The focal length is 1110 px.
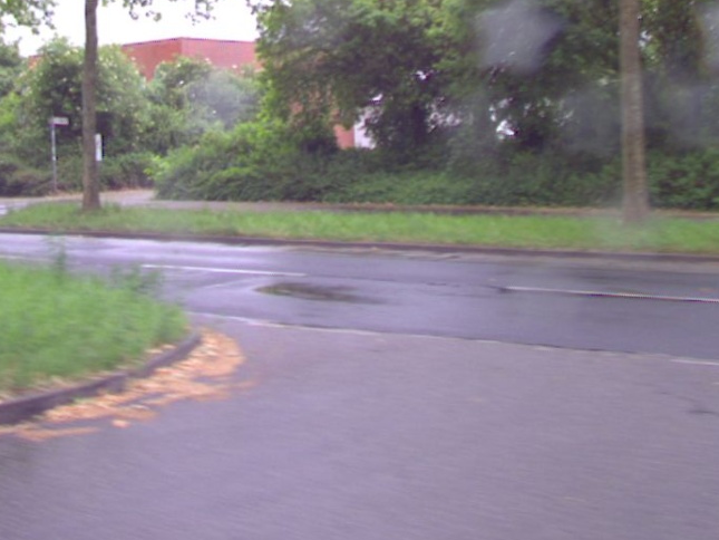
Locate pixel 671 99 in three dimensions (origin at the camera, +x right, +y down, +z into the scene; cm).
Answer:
(642, -350, 2433)

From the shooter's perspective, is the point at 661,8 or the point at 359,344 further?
the point at 661,8

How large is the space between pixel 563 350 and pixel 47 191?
93.5 ft

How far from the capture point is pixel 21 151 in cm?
3843

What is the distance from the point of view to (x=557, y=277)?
51.6 feet

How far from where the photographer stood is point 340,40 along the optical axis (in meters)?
30.8

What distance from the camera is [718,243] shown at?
56.0 feet

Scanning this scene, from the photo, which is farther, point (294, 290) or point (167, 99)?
point (167, 99)

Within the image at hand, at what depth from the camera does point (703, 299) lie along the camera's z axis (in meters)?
13.2

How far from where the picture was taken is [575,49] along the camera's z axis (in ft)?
77.1

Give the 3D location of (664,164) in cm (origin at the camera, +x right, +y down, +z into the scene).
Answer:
(628, -221, 2451)

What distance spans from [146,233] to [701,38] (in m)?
13.6

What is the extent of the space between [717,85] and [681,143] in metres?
3.44

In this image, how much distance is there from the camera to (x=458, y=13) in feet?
80.5

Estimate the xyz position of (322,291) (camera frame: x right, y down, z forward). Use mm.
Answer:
(-509, 268, 14610)

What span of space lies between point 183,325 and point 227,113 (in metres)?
36.2

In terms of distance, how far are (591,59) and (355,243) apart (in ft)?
24.5

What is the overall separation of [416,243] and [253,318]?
299 inches

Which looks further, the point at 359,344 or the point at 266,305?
the point at 266,305

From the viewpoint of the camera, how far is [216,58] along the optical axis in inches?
1942

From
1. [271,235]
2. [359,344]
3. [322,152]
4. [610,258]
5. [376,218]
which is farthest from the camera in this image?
[322,152]

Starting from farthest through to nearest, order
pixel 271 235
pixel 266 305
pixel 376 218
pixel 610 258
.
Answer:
pixel 376 218 > pixel 271 235 > pixel 610 258 > pixel 266 305

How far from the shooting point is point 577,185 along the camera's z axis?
24782 mm
